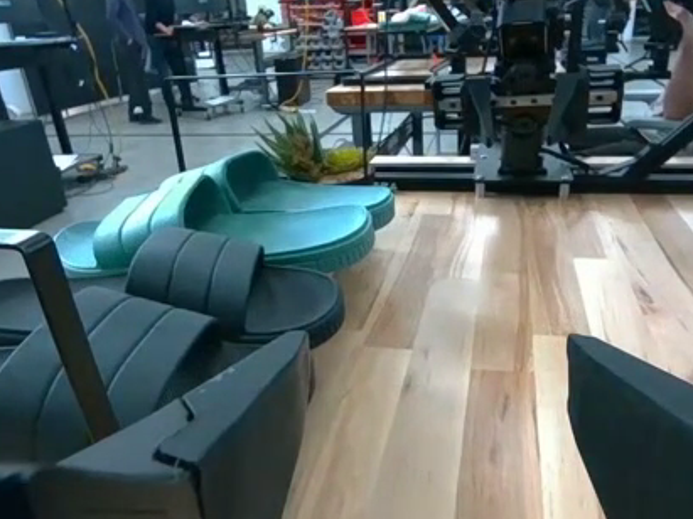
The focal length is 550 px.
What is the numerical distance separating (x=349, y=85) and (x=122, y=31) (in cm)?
357.8

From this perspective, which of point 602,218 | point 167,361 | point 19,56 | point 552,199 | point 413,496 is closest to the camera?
point 167,361

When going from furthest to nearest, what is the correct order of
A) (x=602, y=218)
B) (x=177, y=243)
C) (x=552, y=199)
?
(x=552, y=199) > (x=602, y=218) > (x=177, y=243)

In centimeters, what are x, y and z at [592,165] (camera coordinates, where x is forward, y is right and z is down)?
(70.6, 33.1, -12.6)

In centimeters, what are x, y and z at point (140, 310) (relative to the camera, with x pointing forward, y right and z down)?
(28.4, -10.3, 2.6)

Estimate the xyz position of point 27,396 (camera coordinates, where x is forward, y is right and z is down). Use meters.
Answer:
(0.229, -0.127, 0.055)

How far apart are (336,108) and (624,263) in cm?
147.8

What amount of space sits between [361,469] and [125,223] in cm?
25.9

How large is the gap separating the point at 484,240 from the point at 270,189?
0.761ft

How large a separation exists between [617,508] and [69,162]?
4435 mm

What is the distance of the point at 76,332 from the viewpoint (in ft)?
0.574

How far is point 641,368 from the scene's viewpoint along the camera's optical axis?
8.4 centimetres

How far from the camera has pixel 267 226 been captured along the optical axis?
1.519 ft

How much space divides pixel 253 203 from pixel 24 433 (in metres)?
0.323

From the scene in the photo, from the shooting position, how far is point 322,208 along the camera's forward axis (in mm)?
484

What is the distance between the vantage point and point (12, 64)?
3.625 meters

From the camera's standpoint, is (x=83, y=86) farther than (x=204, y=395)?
Yes

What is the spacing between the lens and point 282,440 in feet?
0.289

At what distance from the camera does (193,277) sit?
1.058 ft

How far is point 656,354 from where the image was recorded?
0.373 m

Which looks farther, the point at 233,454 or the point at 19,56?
the point at 19,56

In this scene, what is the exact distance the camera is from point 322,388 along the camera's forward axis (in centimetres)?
37.5

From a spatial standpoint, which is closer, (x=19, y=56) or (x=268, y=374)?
(x=268, y=374)
